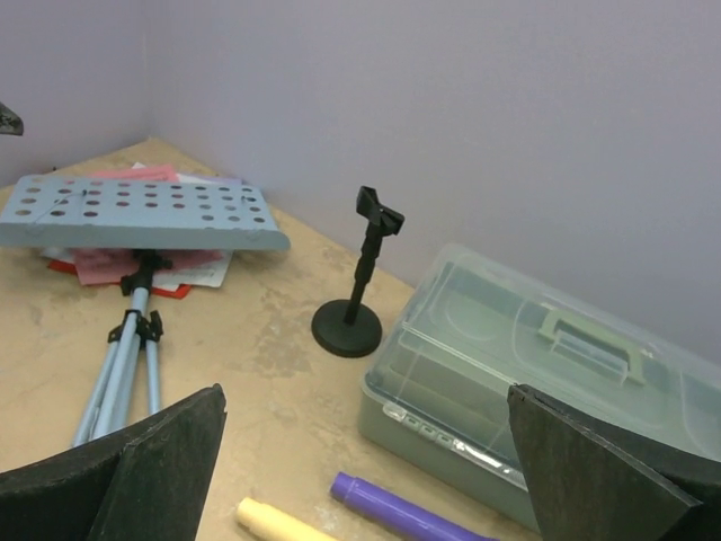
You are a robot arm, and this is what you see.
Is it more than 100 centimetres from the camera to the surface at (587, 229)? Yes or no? no
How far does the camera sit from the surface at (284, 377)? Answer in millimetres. It's roughly 672 millimetres from the lens.
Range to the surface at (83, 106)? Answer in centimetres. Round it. That's 91 centimetres.
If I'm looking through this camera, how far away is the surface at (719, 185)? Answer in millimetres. About 556 millimetres from the camera.
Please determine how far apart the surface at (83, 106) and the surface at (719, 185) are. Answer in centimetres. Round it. About 102 centimetres, straight-line.
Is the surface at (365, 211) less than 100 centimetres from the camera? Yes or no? yes
